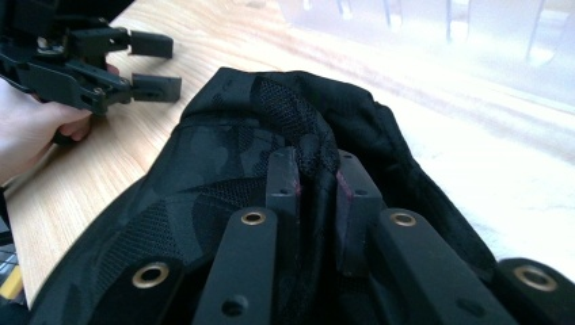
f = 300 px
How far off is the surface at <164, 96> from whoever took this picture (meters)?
0.262 m

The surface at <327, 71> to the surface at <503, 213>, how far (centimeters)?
14.6 cm

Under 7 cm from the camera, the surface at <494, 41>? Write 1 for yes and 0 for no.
0

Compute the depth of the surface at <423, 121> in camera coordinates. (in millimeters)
177 mm

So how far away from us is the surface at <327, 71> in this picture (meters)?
0.225 m

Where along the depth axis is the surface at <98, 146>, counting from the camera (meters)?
0.284 m

